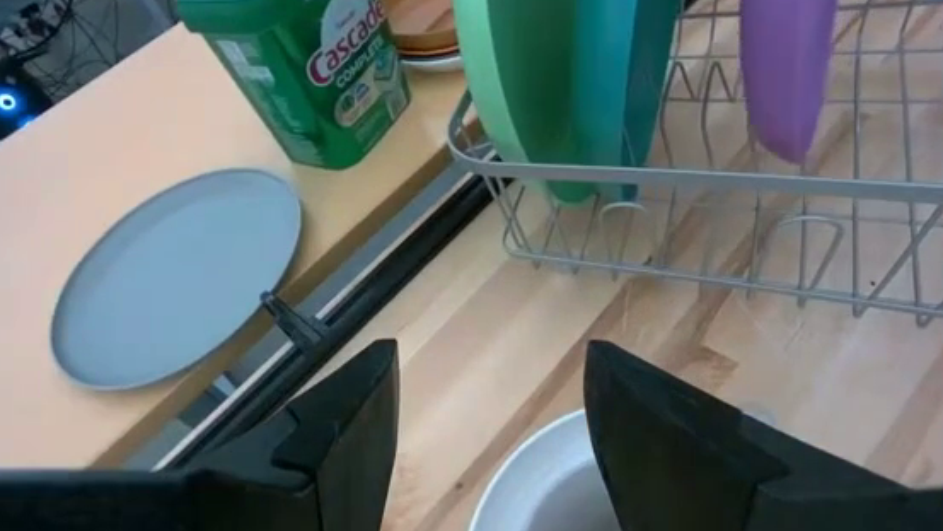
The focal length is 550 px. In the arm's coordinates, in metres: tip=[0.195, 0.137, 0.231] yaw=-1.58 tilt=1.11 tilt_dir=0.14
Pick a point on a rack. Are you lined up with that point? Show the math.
Rack: at (838, 227)
Spot straight below the gripper: below the picture
Error right in the picture ≈ 0.214 m
Error up in the picture ≈ 0.217 m
Picture right, in the arm's axes = (cos(yaw), sin(yaw)) = (cos(-1.58), sin(-1.58)) = (-0.009, -1.000)
Picture up, in the arm's axes = (-sin(yaw), cos(yaw)) = (1.000, -0.009)
Move = error right * picture right + error up * picture up = 0.214 * (-0.009, -1.000) + 0.217 * (1.000, -0.009) = (0.215, -0.216) m
Target = tip + move = (0.195, 0.137) + (0.215, -0.216) = (0.410, -0.079) m
Distance to move = sqrt(0.215^2 + (-0.216)^2) = 0.305 m
Lined up (within 0.02 m)? 0.305 >= 0.02, so no
